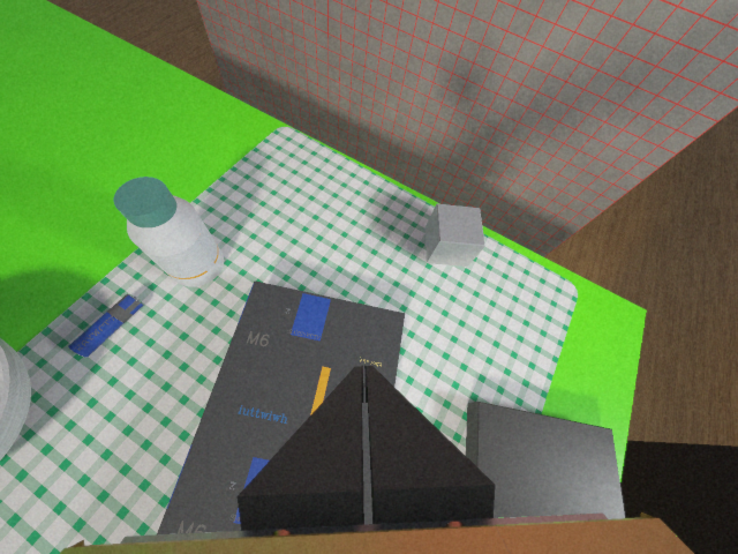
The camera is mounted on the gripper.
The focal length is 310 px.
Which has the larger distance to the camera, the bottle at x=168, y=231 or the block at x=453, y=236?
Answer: the block
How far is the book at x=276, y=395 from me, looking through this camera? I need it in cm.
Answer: about 20.8 cm
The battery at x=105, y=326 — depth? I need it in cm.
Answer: about 23.1 cm
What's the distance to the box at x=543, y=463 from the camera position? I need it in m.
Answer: about 0.218 m
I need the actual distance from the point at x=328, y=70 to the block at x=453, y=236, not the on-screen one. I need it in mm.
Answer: about 497 mm
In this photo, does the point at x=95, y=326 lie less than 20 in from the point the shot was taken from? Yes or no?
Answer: yes
